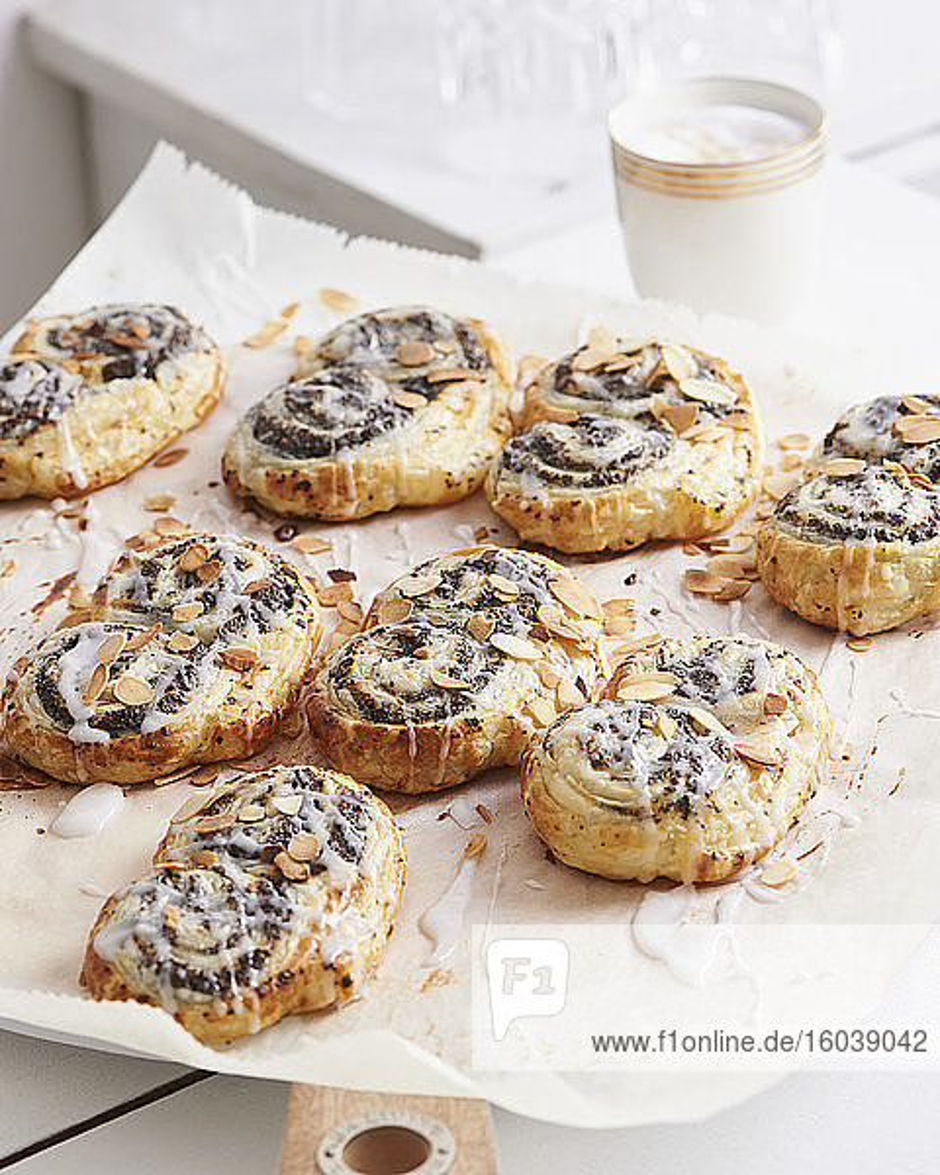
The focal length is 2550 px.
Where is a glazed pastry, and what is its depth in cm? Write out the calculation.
Position in the image: (253, 905)
Edge pixels: (96, 995), (394, 823)
Size in pixels = √((394 − 96)² + (995 − 823)²) = 344 px
Physical size ≈ 9.5 cm
Distance from the camera = focal length × physical size ÷ size in pixels = 2550 × 9.5 ÷ 344 = 70.4 cm
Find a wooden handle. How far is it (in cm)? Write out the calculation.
Position in the image: (384, 1134)
Edge pixels: (286, 1130), (492, 1138)
Size in pixels = √((492 − 286)² + (1138 − 1130)²) = 206 px
Physical size ≈ 5.3 cm
Distance from the camera = focal length × physical size ÷ size in pixels = 2550 × 5.3 ÷ 206 = 65.6 cm
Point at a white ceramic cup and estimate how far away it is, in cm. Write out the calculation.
Position in the image: (721, 192)
Edge pixels: (696, 79), (749, 316)
Size in pixels = √((749 − 696)² + (316 − 79)²) = 243 px
Physical size ≈ 9.6 cm
Distance from the camera = focal length × physical size ÷ size in pixels = 2550 × 9.6 ÷ 243 = 100.7 cm
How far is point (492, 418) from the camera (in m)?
0.944
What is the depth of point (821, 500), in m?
0.846
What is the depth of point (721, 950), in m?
0.709
